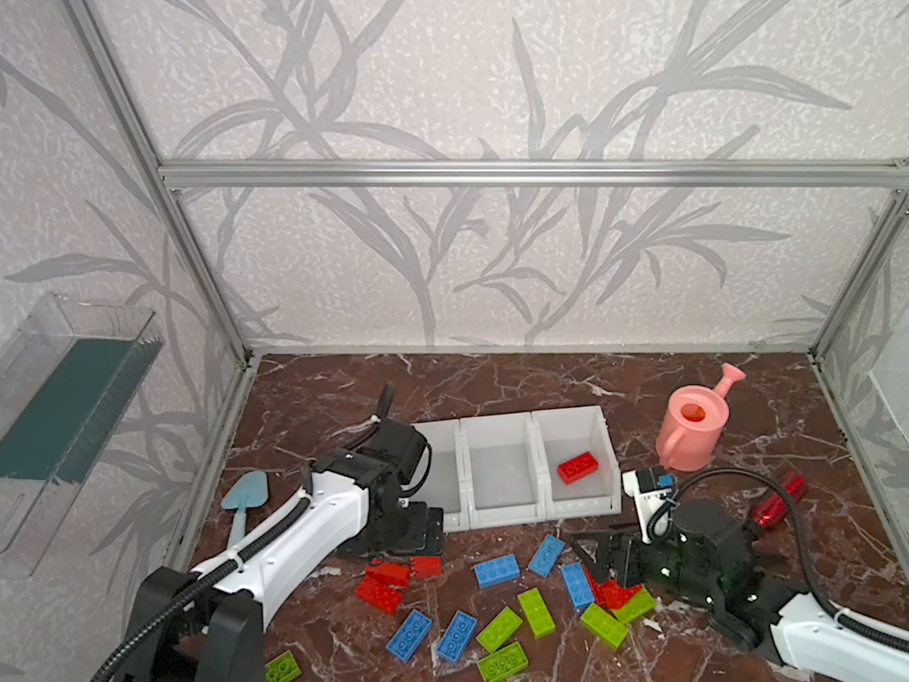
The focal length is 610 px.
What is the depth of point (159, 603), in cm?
44.3
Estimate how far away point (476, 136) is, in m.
0.94
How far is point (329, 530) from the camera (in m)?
0.57
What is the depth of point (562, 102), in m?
0.90
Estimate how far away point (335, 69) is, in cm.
86.3
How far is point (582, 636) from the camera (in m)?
0.87
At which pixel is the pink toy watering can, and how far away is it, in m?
(690, 432), 0.972 m
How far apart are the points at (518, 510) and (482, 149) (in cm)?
56.9
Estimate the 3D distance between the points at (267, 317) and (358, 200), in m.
0.34
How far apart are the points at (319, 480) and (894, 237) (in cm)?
100.9
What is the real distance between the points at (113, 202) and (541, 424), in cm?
72.1
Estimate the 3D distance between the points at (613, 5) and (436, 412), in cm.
69.1
